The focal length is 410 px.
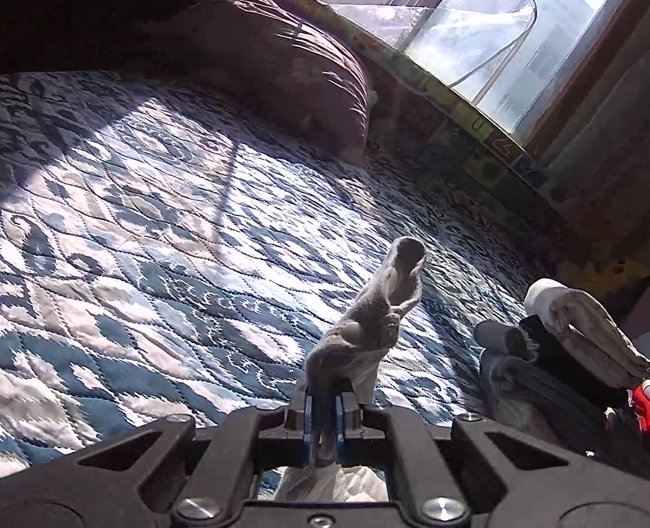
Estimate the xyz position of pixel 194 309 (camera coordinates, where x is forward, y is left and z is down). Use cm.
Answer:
(37.0, 12.2, 4.1)

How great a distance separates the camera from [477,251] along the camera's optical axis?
4.501 feet

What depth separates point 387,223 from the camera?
0.969 metres

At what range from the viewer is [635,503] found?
47 mm

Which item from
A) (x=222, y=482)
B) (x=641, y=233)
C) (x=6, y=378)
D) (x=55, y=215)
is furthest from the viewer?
(x=641, y=233)

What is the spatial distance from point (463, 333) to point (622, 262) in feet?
4.751

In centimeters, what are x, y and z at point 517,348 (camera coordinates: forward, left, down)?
(51.4, -26.4, 11.3)

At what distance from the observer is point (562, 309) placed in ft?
1.642

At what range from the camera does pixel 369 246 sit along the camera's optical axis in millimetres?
778

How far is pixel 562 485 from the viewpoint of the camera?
0.189 feet

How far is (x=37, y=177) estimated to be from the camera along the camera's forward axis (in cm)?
36.9

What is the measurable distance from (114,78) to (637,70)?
6.634 ft

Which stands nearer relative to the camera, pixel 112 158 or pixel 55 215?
pixel 55 215

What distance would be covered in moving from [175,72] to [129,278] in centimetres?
93.2

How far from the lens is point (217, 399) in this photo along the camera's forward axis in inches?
11.91

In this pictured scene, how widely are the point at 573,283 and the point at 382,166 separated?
42.12 inches

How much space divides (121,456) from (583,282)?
6.639ft

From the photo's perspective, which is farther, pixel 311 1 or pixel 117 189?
pixel 311 1

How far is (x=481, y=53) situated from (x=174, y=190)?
4.921 ft

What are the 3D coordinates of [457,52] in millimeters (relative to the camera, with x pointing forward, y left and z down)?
(1503, -550, -893)

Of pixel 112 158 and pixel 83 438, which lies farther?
pixel 112 158

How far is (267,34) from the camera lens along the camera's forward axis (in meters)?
1.035

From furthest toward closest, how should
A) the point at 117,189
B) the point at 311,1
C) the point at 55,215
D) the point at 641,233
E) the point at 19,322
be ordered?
the point at 641,233 → the point at 311,1 → the point at 117,189 → the point at 55,215 → the point at 19,322
